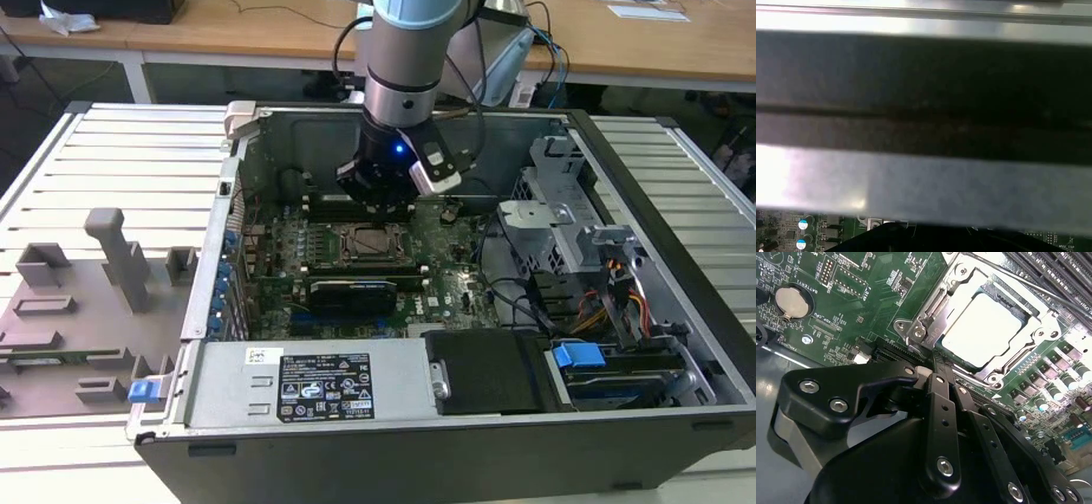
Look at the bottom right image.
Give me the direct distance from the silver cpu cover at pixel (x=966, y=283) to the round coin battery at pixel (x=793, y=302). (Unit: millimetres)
~109 millimetres
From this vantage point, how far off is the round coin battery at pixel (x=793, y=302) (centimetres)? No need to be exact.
~13 centimetres
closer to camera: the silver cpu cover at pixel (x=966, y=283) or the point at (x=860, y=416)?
The point at (x=860, y=416)
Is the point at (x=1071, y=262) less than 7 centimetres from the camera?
Nope
